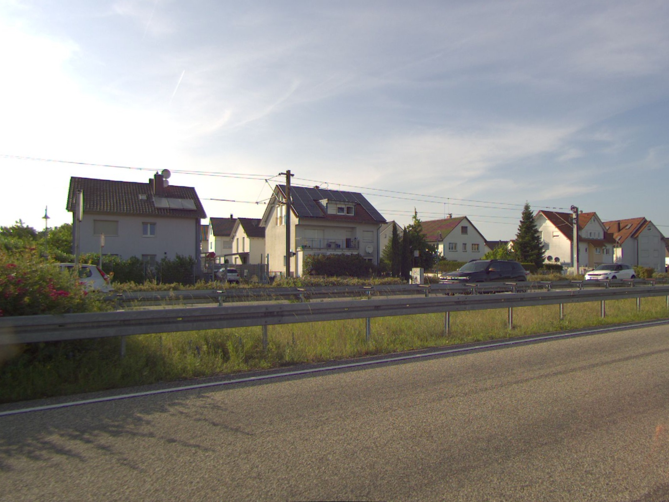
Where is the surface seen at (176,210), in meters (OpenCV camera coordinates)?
(-14.64, -3.57, 38.27)

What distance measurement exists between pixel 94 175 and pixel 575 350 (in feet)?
144

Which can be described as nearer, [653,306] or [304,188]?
[653,306]

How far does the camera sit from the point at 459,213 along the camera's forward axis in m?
69.9

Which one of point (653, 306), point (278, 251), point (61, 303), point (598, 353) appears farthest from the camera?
point (278, 251)

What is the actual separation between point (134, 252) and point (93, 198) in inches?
216

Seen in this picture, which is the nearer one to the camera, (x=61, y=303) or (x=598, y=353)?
(x=61, y=303)

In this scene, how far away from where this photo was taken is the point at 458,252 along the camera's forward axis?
6911 centimetres

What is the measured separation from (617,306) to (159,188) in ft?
128

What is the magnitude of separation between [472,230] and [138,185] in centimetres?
5282

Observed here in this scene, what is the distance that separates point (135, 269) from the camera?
105ft

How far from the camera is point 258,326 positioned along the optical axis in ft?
21.3

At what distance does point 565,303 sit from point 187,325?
10692 millimetres

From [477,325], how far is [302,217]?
122ft

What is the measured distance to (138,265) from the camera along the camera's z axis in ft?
106

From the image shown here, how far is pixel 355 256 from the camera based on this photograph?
44456 millimetres

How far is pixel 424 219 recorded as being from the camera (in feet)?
251

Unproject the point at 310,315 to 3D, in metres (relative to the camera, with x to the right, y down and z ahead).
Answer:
(-0.38, 0.99, 6.56)

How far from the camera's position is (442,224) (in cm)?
7009

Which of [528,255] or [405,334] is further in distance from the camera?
[528,255]

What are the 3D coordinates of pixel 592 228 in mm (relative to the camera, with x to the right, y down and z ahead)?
(47105, -3970, 74673)

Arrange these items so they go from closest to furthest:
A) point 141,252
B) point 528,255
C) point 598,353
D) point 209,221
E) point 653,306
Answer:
point 598,353, point 653,306, point 141,252, point 528,255, point 209,221

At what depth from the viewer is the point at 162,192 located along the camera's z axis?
1605 inches
